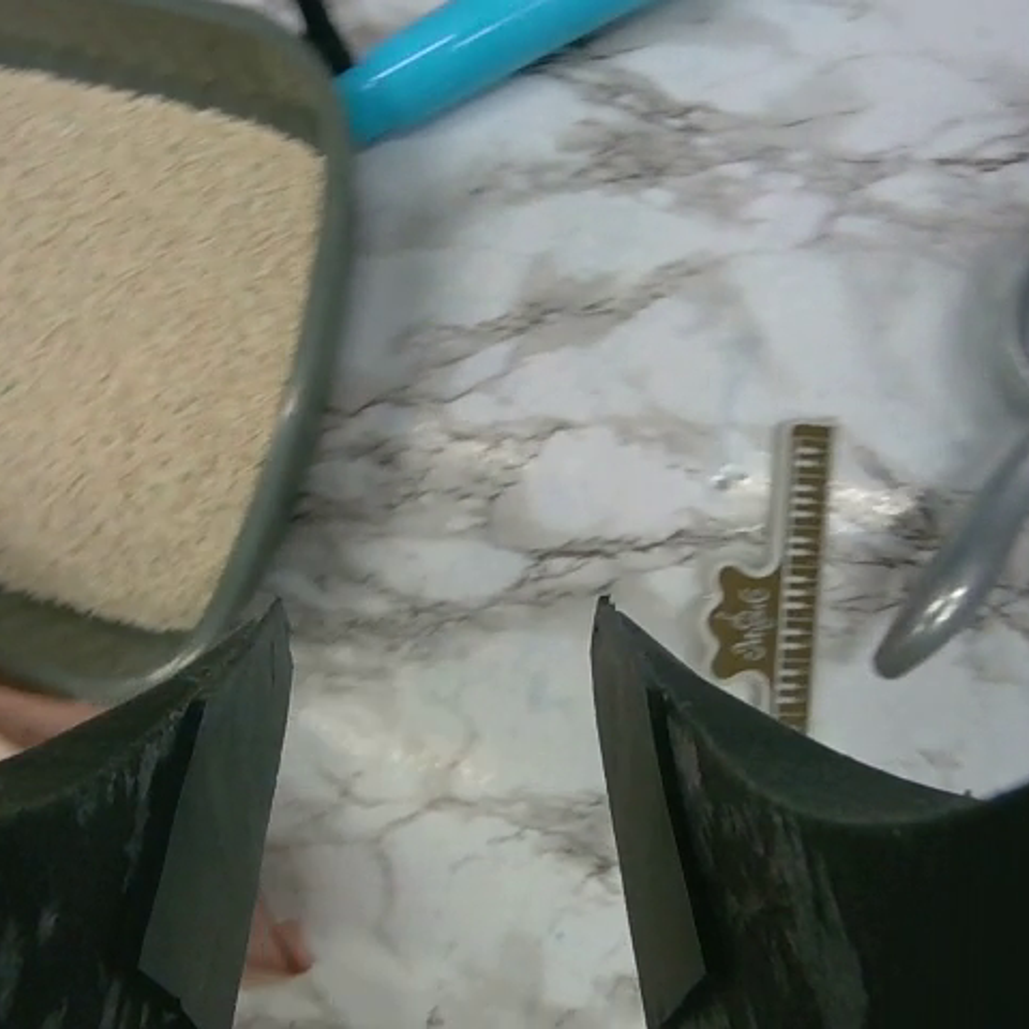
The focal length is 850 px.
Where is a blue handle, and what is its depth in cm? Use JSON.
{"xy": [466, 43], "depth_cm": 31.0}
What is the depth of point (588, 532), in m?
0.327
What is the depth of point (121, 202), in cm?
36.2
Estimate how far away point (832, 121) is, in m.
0.308
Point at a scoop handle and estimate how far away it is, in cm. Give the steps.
Position in the image: (944, 601)
Edges: (948, 539), (999, 570)
Apparent span = sqrt((999 - 948)**2 + (570 - 539)**2) = 60 px
True span ~ 1.8 cm
Distance = focal length * true span / apparent span = 850 * 1.8 / 60 = 25.5 cm
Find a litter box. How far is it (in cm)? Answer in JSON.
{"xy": [204, 54], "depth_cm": 31.8}
